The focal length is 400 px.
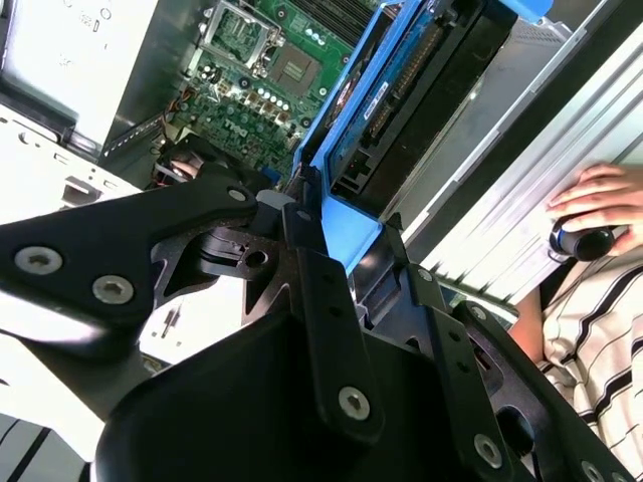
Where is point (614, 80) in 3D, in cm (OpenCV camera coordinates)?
(31.3, -16.8, 41.8)

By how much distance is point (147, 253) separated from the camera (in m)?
0.08

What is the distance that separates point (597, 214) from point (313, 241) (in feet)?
1.51

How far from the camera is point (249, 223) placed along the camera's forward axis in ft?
0.36

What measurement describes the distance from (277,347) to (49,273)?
0.04m

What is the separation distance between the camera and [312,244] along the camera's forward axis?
10.7cm

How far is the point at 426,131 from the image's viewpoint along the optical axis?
0.14 metres

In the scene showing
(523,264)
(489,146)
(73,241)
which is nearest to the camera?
(73,241)

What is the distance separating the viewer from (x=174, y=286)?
98mm

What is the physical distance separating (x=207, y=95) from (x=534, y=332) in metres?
0.68

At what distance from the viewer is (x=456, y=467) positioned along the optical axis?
65 millimetres

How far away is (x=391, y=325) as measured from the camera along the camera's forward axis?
0.12 m

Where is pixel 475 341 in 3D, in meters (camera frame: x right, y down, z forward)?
(0.044, 0.029, 0.112)

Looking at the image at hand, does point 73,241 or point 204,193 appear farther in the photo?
point 204,193

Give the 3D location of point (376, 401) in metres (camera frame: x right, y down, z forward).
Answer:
(0.010, 0.028, 0.067)

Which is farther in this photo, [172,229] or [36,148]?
[36,148]

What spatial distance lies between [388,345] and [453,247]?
463 millimetres

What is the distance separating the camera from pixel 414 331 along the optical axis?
10.3 cm

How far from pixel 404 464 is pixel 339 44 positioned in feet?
1.31

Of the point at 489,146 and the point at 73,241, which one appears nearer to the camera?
the point at 73,241

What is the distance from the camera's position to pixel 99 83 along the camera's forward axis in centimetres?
27.7

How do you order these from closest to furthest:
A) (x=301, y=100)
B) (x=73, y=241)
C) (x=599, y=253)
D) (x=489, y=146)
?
(x=73, y=241) → (x=489, y=146) → (x=301, y=100) → (x=599, y=253)
